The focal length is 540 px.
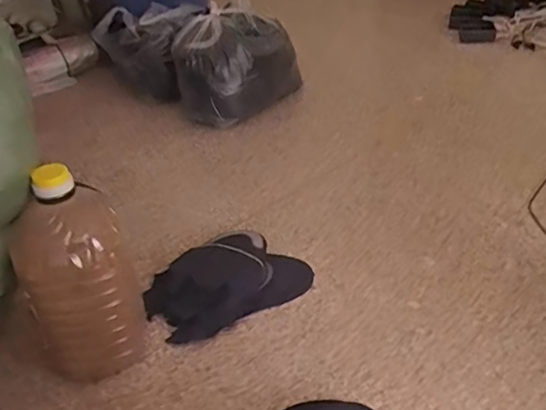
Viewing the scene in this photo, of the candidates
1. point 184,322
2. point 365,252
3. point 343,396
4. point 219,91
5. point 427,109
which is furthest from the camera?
point 427,109

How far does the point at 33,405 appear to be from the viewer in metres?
0.942

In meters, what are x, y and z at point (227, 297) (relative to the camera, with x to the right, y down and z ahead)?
(-0.090, 0.182, 1.069)

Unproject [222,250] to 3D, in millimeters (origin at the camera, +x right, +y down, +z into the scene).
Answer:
(-106, 96, 1129)

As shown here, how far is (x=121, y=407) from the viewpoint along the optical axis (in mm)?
939

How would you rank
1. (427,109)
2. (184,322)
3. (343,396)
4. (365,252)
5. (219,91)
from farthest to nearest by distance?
(427,109) > (219,91) > (365,252) > (184,322) > (343,396)

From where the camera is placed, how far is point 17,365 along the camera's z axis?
99.2 centimetres

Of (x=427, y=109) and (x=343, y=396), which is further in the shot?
(x=427, y=109)

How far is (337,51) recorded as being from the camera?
1.726 m

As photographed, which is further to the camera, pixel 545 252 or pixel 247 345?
pixel 545 252

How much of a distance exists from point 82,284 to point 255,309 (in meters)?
0.348

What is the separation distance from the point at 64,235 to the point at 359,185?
746 millimetres

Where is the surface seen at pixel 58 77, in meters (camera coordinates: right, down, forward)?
(-0.595, -0.352, 1.499)

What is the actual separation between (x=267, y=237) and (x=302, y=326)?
237mm

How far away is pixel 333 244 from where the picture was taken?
1186mm

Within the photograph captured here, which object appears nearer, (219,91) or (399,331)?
(399,331)

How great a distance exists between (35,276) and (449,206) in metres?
0.909

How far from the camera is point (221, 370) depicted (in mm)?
976

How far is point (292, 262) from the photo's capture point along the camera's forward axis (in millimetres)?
1129

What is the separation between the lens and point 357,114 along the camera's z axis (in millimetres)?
1536

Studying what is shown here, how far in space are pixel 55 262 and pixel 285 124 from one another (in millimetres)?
784

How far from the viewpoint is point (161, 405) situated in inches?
36.60

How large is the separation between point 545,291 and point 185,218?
2.527 ft
